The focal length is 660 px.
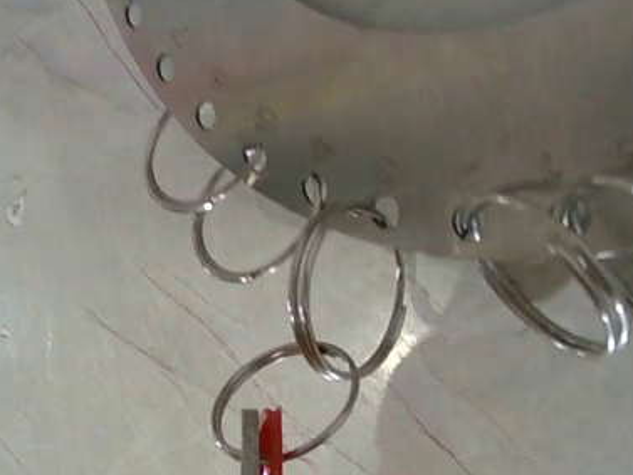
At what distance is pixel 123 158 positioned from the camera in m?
0.12

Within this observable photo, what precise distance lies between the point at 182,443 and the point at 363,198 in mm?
66

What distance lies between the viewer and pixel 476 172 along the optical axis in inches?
3.43

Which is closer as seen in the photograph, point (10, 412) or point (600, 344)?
point (600, 344)

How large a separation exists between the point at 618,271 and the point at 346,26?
0.05 meters

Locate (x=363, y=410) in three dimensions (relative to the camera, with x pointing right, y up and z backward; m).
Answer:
(0.007, -0.027, -0.103)

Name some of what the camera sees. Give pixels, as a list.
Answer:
- lowest split ring (219, 415)
- keyring (402, 294)

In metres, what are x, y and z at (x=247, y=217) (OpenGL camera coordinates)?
(-0.012, 0.003, -0.109)

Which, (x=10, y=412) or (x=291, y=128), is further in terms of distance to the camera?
(x=10, y=412)

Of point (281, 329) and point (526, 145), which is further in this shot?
point (281, 329)

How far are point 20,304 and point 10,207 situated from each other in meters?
0.02

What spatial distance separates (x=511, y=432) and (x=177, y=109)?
0.242 feet

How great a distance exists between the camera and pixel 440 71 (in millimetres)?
88

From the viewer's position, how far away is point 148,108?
118 millimetres

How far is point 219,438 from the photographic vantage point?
12.1 centimetres

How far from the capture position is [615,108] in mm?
77

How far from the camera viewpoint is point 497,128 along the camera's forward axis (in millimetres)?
85

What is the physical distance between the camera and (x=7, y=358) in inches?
6.40
